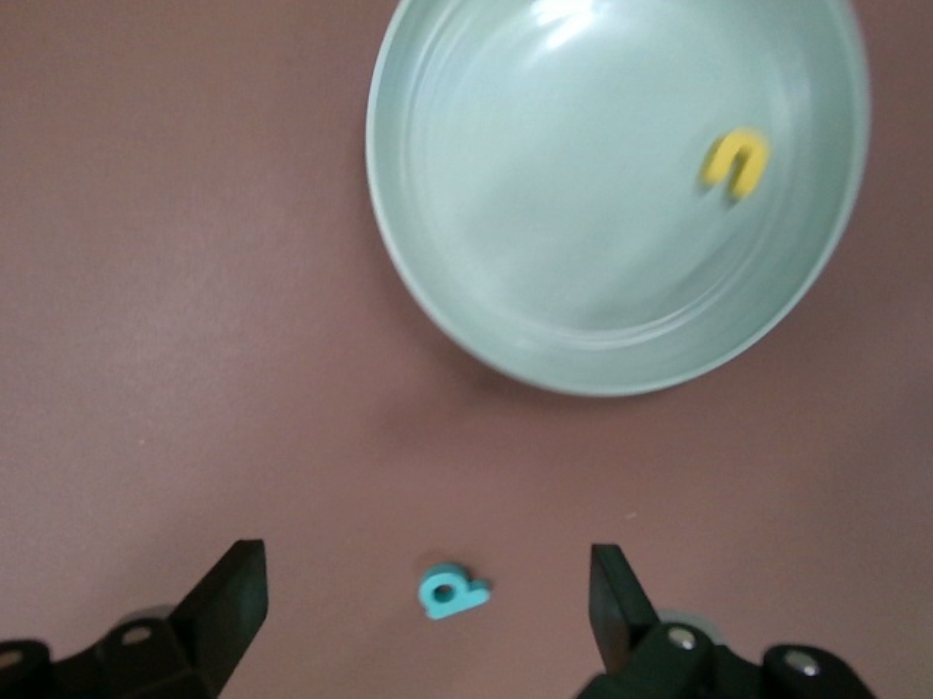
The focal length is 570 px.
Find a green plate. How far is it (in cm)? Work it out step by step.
Pixel: (545, 134)
Opposite edges: (372, 197), (855, 197)
Apparent size = 855 − 372 = 483 px
True size ≈ 19.6 cm
Distance = focal length × true size ÷ apparent size = 570 × 19.6 ÷ 483 = 23.1 cm
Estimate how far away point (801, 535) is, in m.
0.29
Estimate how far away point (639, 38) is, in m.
0.23
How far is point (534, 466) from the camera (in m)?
0.27
